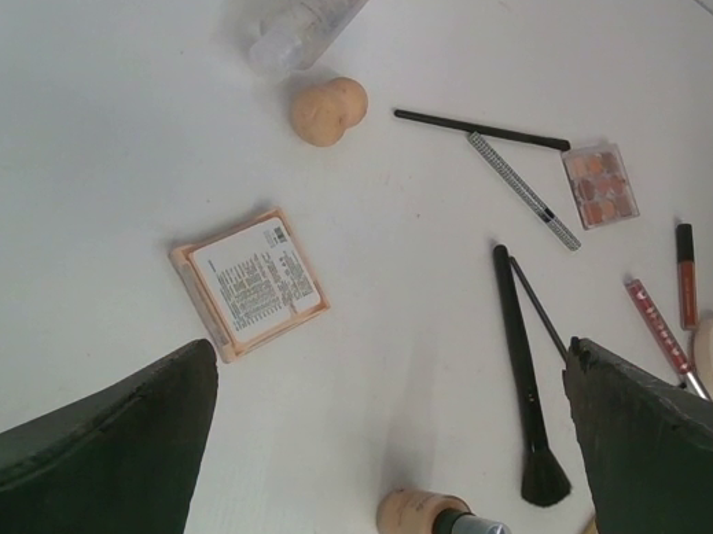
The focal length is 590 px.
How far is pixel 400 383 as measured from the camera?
0.384 m

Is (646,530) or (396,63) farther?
(396,63)

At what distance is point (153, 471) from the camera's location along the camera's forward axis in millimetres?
112

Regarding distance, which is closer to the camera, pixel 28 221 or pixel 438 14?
pixel 28 221

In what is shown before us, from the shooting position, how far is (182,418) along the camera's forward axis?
0.414 feet

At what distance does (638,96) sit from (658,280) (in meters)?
0.187

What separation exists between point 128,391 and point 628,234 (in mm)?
502

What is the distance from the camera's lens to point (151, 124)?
1.145 feet

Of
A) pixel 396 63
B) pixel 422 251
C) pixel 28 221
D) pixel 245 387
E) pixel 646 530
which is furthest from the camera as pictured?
pixel 396 63

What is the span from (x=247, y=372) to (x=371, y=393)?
8.1 cm

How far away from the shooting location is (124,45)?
1.156 feet

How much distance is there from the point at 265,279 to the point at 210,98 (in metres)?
0.118

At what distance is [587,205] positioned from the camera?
1.627ft

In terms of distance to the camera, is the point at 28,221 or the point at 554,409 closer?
the point at 28,221

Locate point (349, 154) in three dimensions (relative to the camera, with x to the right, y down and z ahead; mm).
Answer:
(-4, -77, 405)

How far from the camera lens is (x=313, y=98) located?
0.366m

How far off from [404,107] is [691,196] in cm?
33.7

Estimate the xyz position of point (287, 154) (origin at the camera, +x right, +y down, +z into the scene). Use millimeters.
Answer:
(-43, -72, 384)

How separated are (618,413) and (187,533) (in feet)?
0.879

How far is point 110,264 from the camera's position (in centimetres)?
32.2

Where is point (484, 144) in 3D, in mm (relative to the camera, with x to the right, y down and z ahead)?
(100, -95, 457)

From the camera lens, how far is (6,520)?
2.79 inches

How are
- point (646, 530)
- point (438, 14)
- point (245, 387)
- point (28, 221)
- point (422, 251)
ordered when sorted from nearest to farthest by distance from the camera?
point (646, 530) → point (28, 221) → point (245, 387) → point (422, 251) → point (438, 14)
